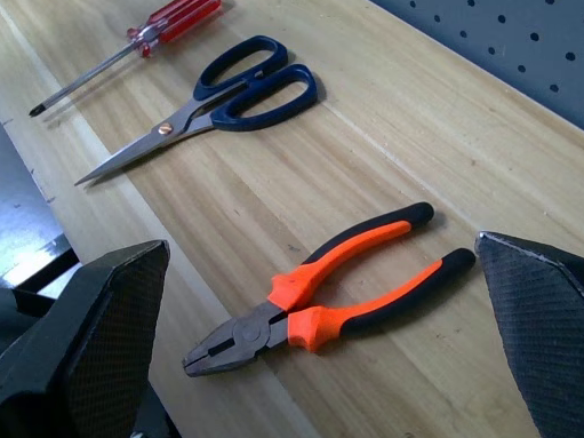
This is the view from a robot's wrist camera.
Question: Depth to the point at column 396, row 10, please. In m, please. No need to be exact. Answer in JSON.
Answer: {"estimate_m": 0.35}

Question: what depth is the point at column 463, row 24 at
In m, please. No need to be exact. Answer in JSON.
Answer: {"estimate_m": 0.31}

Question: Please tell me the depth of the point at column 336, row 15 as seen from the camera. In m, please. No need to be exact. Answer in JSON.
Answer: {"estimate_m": 0.36}

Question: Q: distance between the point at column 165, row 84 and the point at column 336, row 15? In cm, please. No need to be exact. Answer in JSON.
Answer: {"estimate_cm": 15}

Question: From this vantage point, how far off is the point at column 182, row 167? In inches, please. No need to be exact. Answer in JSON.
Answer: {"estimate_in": 12}

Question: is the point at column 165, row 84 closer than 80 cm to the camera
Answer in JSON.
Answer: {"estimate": true}

